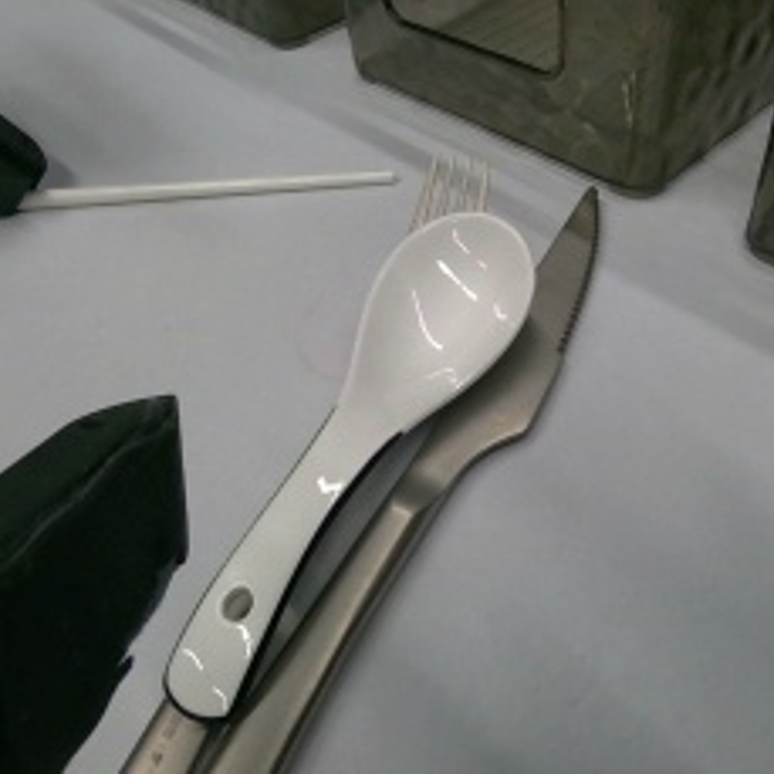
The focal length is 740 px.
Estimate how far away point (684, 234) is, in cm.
21.9
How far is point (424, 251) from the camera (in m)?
0.196
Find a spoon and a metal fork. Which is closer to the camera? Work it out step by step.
Spoon: at (447, 302), depth ≈ 18.9 cm
Metal fork: at (457, 197), depth ≈ 24.4 cm
Depths: 18.9 < 24.4
Closer to the camera: spoon
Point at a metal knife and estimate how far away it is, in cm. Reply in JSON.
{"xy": [468, 430], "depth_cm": 17.8}
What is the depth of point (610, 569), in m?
0.152
